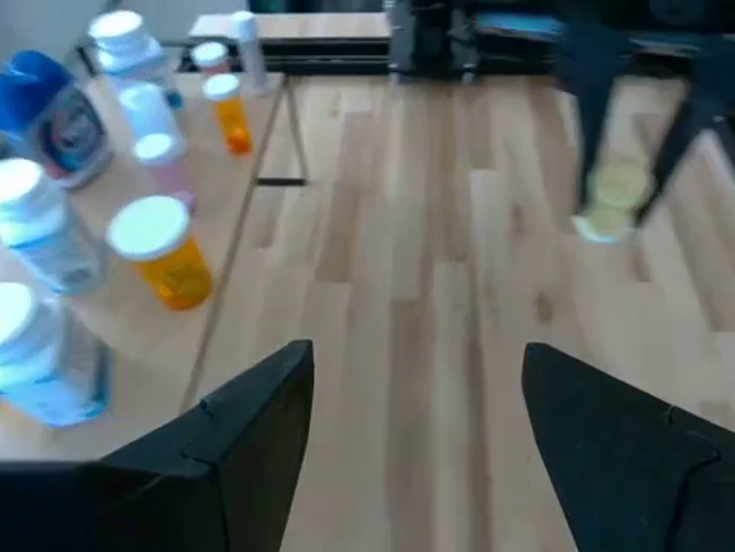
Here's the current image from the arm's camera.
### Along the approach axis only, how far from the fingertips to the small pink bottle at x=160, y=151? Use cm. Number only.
25.2

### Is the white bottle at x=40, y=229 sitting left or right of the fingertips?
left

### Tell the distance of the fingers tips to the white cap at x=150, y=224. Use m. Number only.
0.240

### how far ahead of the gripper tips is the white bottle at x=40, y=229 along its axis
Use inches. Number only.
7.8

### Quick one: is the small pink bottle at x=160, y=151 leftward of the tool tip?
Yes.

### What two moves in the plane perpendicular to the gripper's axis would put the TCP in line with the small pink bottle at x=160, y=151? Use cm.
16.4 left, then 2.3 up

